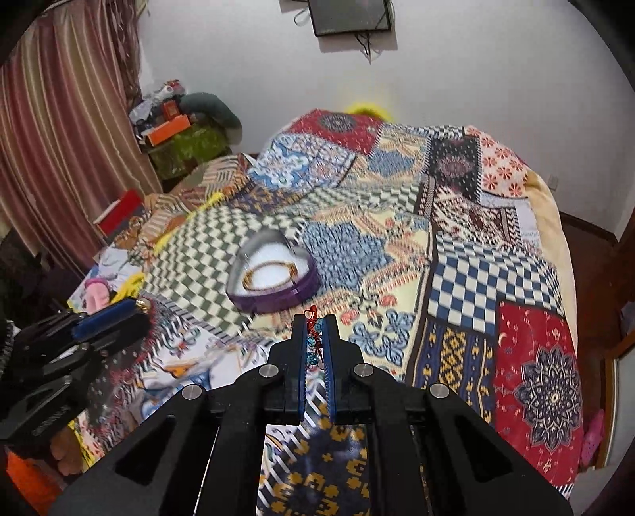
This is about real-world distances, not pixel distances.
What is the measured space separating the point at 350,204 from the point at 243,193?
0.748 feet

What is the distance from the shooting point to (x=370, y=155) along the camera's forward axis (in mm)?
554

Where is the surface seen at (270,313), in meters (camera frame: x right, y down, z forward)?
(-0.041, 0.054, 0.257)

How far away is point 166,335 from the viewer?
9.59 inches

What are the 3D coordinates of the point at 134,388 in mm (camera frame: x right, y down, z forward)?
(-192, 138, 192)

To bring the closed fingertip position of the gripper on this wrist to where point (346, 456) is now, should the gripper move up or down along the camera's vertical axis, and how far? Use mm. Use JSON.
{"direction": "down", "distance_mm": 92}

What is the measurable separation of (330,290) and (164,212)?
85.1cm

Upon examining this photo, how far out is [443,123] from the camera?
3.332 ft

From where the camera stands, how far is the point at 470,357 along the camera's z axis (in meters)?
0.177

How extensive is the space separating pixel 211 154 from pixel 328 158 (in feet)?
4.238

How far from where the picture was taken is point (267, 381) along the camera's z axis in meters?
0.071

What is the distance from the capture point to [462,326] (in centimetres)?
19.8

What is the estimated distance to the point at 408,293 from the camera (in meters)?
0.216

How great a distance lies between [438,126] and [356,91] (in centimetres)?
76.7

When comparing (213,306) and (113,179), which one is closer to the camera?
(213,306)

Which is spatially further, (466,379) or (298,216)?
(298,216)

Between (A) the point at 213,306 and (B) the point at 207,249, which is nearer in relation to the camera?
(A) the point at 213,306

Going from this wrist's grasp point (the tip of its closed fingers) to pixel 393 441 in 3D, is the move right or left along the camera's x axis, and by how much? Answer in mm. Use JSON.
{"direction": "right", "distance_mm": 20}

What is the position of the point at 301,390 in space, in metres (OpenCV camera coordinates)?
(-0.002, 0.040, 0.070)

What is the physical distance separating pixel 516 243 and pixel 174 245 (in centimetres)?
60.3

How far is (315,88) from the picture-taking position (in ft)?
3.751

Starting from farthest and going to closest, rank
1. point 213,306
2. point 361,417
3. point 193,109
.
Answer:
1. point 193,109
2. point 213,306
3. point 361,417

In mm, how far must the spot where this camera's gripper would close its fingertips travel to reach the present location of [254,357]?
92

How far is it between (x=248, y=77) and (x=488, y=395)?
173.9 cm

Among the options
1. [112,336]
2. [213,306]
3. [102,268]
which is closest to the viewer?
[112,336]

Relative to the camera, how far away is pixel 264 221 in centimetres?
34.7

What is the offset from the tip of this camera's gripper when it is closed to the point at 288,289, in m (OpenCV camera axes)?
(-0.021, -0.010, 0.109)
